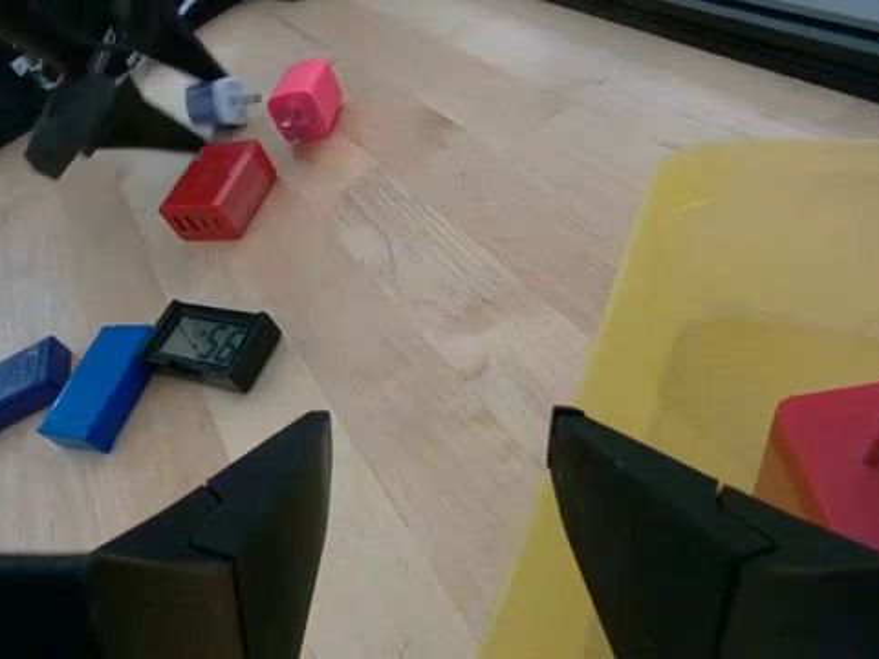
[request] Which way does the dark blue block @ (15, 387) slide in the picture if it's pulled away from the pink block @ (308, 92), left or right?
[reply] Left.
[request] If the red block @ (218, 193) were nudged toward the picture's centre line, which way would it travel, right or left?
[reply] Right.
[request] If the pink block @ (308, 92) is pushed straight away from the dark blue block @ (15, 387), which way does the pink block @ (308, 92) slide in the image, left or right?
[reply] Right.
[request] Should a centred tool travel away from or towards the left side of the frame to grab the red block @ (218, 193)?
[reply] Towards.
